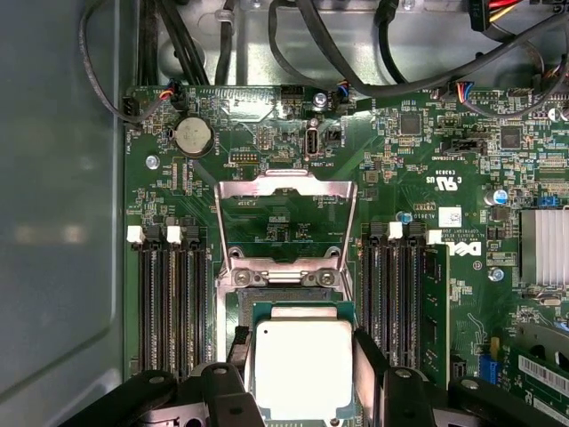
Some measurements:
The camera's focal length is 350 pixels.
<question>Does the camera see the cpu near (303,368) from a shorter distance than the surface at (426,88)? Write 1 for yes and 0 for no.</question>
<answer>1</answer>
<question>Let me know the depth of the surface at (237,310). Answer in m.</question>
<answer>0.198 m.</answer>
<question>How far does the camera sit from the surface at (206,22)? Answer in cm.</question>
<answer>21.8 cm.</answer>
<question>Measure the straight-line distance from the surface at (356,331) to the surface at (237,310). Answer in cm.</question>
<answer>7.6 cm.</answer>
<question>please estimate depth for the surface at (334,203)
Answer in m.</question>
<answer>0.199 m.</answer>
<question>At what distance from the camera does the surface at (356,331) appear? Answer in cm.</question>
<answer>14.7 cm.</answer>
